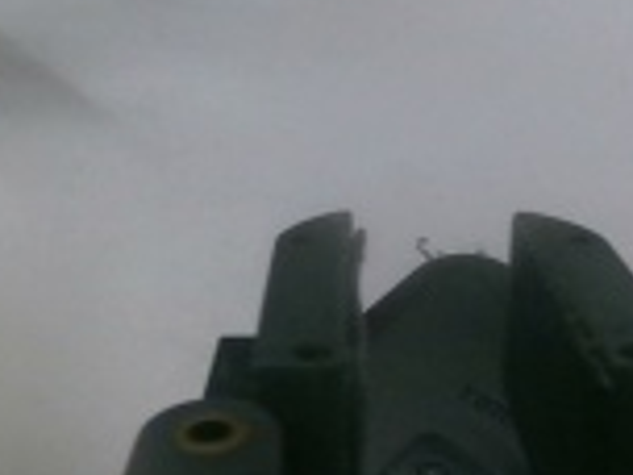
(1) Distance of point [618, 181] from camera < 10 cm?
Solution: No.
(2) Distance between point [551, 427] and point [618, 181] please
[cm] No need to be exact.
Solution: About 18 cm.
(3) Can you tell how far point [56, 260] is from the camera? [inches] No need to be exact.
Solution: About 10 in.
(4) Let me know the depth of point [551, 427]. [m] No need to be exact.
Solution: About 0.09 m.
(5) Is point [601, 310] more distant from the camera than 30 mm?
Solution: Yes.
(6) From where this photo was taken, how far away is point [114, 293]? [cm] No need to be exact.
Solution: About 24 cm.
